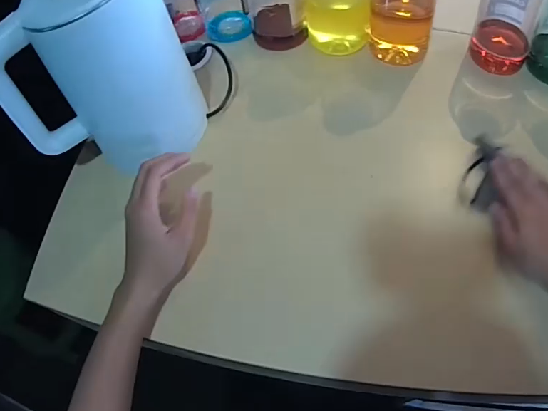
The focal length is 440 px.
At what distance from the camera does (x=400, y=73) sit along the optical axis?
0.533 m

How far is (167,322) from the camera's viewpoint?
423mm

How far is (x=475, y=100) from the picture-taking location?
0.499m

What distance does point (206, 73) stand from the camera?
0.591 meters

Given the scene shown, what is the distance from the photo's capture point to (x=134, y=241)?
1.319ft

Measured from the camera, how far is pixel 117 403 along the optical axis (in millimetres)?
351

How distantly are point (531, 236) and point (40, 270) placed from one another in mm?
536

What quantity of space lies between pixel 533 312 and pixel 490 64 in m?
0.341

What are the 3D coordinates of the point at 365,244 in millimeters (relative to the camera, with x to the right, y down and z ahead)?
(90, 39, 427)

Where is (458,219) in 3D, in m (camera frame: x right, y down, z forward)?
(0.189, 0.015, 0.424)

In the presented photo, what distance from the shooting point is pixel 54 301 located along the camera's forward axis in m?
0.442

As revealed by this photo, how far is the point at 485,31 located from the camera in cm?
51.9

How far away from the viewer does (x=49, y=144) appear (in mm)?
441

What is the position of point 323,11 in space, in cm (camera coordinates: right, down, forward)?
(6.0, -26.0, 54.5)

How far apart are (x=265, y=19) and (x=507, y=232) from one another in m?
0.411
